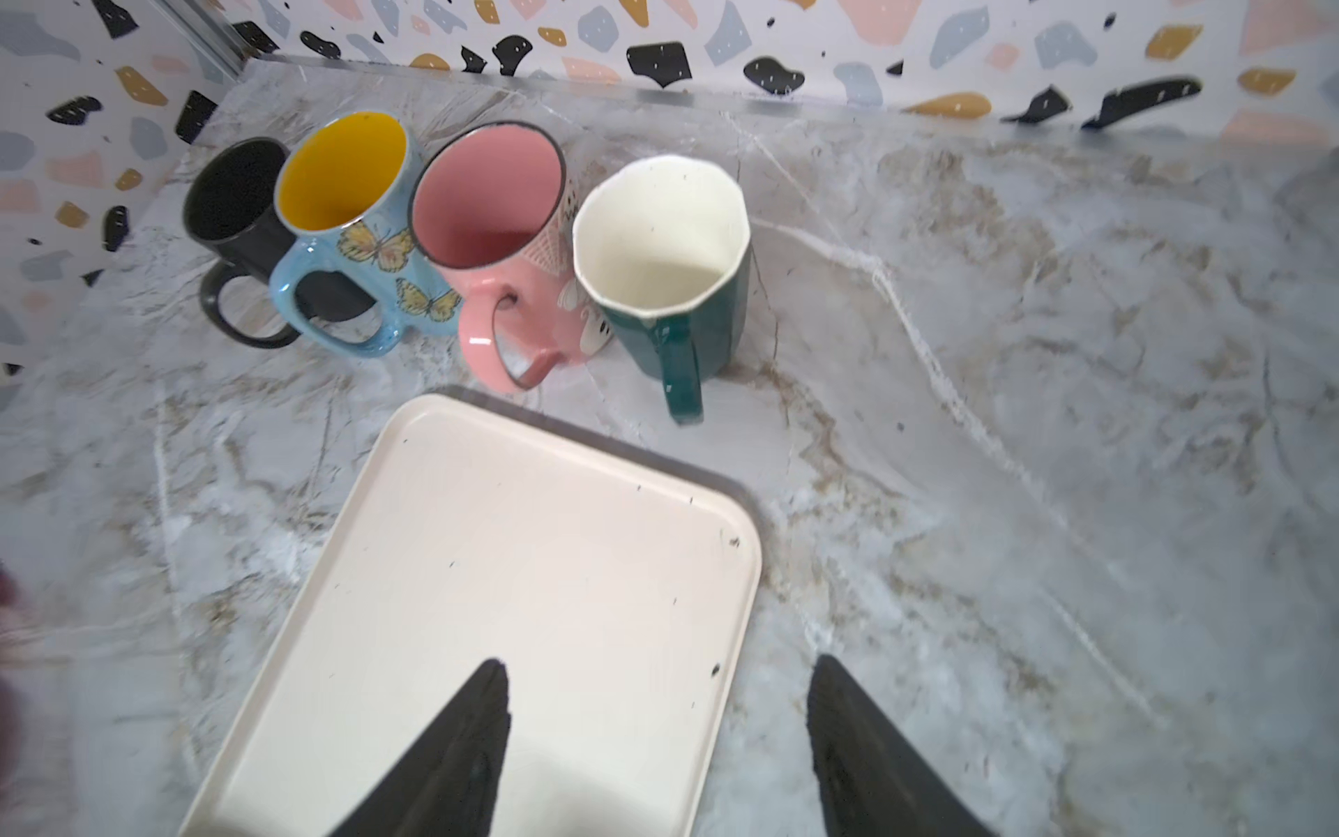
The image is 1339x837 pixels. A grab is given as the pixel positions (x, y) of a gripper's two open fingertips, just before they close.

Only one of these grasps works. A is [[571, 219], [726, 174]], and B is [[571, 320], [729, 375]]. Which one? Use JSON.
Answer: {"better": "B", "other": "slips"}

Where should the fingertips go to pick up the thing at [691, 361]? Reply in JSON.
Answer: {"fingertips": [[596, 350], [769, 295]]}

